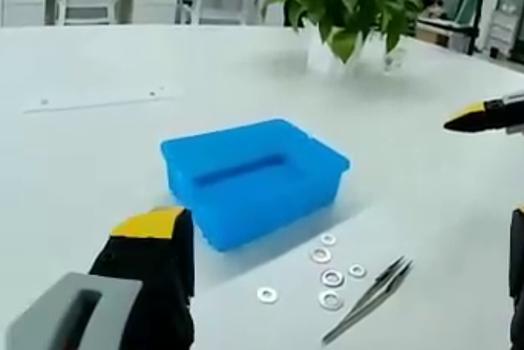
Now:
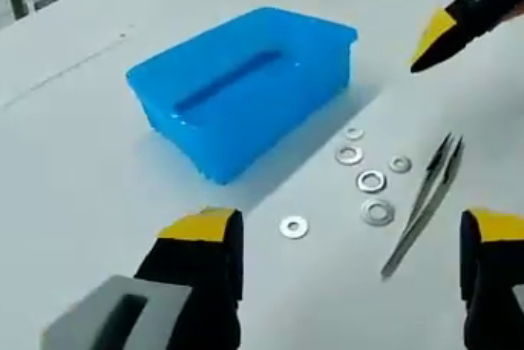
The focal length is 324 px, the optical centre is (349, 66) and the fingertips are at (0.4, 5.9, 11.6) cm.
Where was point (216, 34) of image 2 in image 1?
[239, 132]
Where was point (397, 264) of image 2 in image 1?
[336, 337]
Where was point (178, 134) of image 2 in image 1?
[193, 203]
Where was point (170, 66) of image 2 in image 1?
[199, 147]
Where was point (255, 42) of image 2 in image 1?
[267, 146]
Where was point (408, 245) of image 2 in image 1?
[347, 327]
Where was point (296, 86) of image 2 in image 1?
[291, 192]
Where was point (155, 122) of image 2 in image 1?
[174, 187]
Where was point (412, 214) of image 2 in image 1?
[355, 307]
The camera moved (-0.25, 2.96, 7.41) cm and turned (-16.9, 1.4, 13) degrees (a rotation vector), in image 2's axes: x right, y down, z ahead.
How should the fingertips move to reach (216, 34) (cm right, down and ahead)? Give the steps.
Match in image 1: (239, 132)
Lens distortion: too large to triangulate
Depth by eye ≈ 28.7 cm
Right of the camera ≈ -12.6 cm
Down from the camera ≈ -3.0 cm
Offset = (right, down, depth) - fingertips = (-12.6, -3.0, 28.7) - (0.4, 5.9, 11.6) = (-13.0, -8.9, 17.1) cm
Between the fingers? no
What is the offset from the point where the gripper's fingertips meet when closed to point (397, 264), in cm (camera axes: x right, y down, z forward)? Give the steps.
Match in image 1: (336, 337)
Lens distortion: too large to triangulate
Depth by eye ≈ 14.8 cm
Right of the camera ≈ 2.5 cm
Down from the camera ≈ 10.5 cm
Offset = (right, down, depth) - fingertips = (2.5, 10.5, 14.8) - (0.4, 5.9, 11.6) = (2.1, 4.6, 3.2) cm
Between the fingers? no
